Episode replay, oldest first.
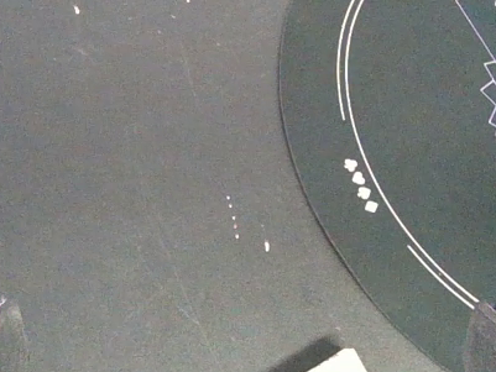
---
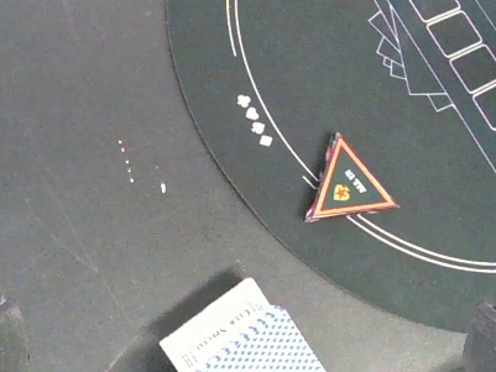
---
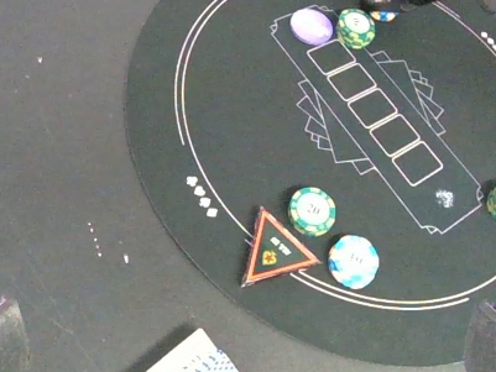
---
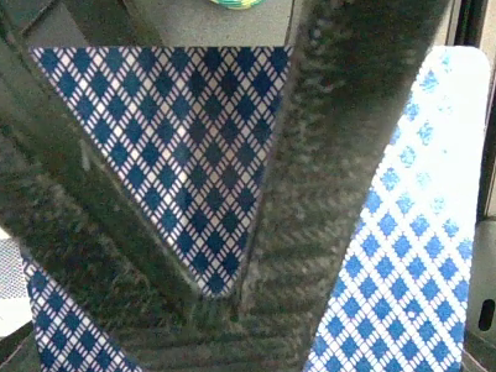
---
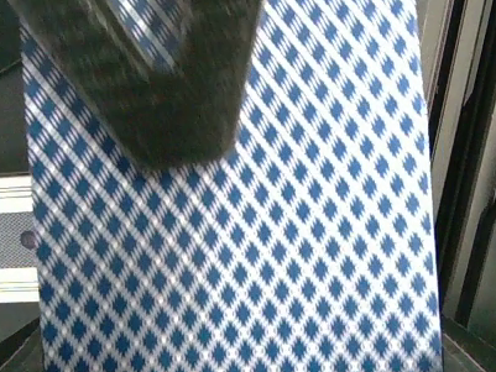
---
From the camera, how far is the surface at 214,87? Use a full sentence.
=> Along the camera's viewing axis, the surface at 214,87 is 6.8 cm out.
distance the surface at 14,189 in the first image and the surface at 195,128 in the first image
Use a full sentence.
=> The distance separating the surface at 14,189 in the first image and the surface at 195,128 in the first image is roughly 12.6 cm.
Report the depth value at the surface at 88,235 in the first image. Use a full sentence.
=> From where the picture was taken, the surface at 88,235 in the first image is about 30.7 cm away.
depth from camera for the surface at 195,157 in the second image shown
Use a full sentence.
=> The surface at 195,157 in the second image shown sits 32.6 cm from the camera.
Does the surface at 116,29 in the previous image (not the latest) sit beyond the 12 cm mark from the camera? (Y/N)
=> N
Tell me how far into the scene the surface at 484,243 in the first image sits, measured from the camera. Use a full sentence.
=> The scene depth at the surface at 484,243 in the first image is 33.9 cm.
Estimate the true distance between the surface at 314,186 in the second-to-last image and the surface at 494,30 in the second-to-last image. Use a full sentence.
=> The segment joining the surface at 314,186 in the second-to-last image and the surface at 494,30 in the second-to-last image has a length of 21.1 cm.
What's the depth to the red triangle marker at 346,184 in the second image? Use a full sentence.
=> The distance from the camera to the red triangle marker at 346,184 in the second image comes out to 33.5 cm.
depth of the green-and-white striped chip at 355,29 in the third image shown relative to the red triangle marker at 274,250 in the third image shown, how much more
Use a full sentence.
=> Along the optical axis, the green-and-white striped chip at 355,29 in the third image shown is offset behind the red triangle marker at 274,250 in the third image shown by 11.1 cm.
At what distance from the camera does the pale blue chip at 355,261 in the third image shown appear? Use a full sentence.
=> The pale blue chip at 355,261 in the third image shown lies at roughly 40.6 cm from the camera.
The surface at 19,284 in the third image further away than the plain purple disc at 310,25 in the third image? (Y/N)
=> N
